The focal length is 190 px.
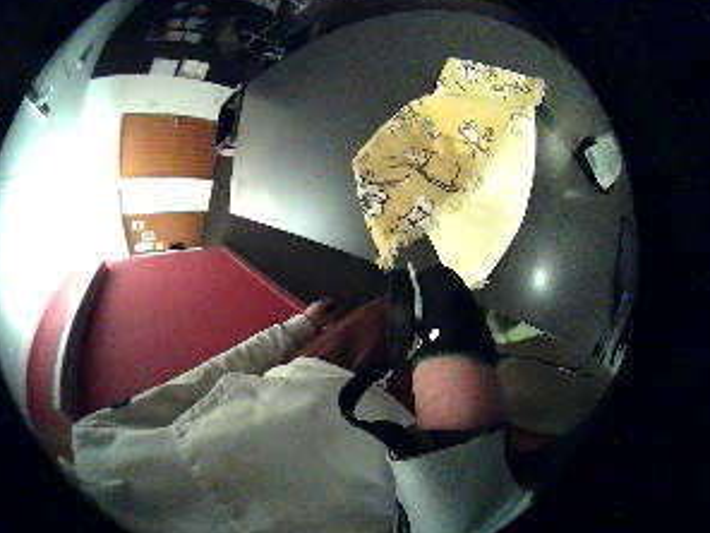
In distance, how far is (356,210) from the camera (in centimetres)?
36.8

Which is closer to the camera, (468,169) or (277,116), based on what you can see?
(468,169)

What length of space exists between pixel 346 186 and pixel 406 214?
205 mm

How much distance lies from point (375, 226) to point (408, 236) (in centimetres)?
4.0

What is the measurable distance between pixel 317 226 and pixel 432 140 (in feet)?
0.994

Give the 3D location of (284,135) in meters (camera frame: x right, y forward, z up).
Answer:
(-0.191, 0.437, 0.383)

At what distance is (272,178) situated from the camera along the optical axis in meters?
0.495

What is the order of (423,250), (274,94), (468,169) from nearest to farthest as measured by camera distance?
1. (468,169)
2. (423,250)
3. (274,94)

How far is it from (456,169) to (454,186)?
2.5 cm

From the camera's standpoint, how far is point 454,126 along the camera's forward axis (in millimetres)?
193

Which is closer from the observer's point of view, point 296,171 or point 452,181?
point 452,181

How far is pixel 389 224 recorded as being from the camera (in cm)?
21.4

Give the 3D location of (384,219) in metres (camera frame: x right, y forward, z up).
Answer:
(0.036, 0.215, 0.054)

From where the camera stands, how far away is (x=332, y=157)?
1.221 ft

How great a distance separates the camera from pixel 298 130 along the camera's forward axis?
408mm

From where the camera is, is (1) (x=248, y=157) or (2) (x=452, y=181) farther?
(1) (x=248, y=157)

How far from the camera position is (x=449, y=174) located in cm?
20.6

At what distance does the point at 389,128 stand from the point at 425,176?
9.0 cm

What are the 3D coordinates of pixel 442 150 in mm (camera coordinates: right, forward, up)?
(119, 207, 148)

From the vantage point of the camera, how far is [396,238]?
20.9 cm

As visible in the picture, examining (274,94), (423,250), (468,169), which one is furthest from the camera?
(274,94)

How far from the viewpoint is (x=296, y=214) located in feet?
1.522

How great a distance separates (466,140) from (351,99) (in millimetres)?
279
